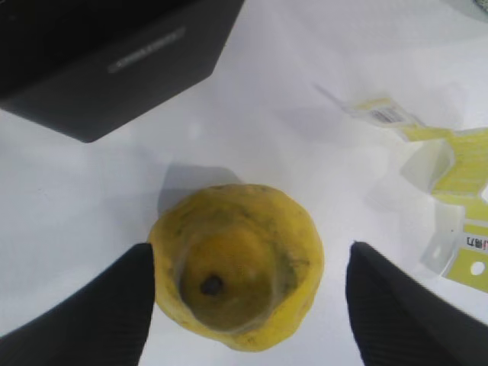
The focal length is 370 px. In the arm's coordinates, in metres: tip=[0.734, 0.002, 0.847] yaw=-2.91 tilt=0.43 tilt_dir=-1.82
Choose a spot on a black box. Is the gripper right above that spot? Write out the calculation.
Black box: at (115, 62)
Spot straight below the gripper: (251, 268)
Gap right in the picture ≈ -0.039 m
Gap up in the picture ≈ 0.060 m
Picture right, in the arm's axes = (cos(yaw), sin(yaw)) = (cos(-2.91), sin(-2.91)) = (-0.973, -0.230)
Picture up, in the arm's axes = (-sin(yaw), cos(yaw)) = (0.230, -0.973)
Move = gap right * picture right + gap up * picture up = -0.039 * (-0.973, -0.230) + 0.060 * (0.230, -0.973) = (0.052, -0.049) m
Goal = tip + move = (0.734, 0.002) + (0.052, -0.049) = (0.786, -0.047) m
Distance to move = sqrt(0.052^2 + (-0.049)^2) = 0.071 m
Lined up (within 0.02 m)? 0.071 >= 0.02, so no
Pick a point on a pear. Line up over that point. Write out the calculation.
Pear: at (240, 267)
Spot straight below the gripper: (251, 268)
Gap right in the picture ≈ -0.005 m
Gap up in the picture ≈ 0.004 m
Picture right, in the arm's axes = (cos(yaw), sin(yaw)) = (cos(-2.91), sin(-2.91)) = (-0.973, -0.230)
Picture up, in the arm's axes = (-sin(yaw), cos(yaw)) = (0.230, -0.973)
Move = gap right * picture right + gap up * picture up = -0.005 * (-0.973, -0.230) + 0.004 * (0.230, -0.973) = (0.006, -0.003) m
Goal = tip + move = (0.734, 0.002) + (0.006, -0.003) = (0.740, -0.001) m
Distance to move = sqrt(0.006^2 + (-0.003)^2) = 0.007 m
Already lined up (within 0.02 m)? 0.007 < 0.02, so yes
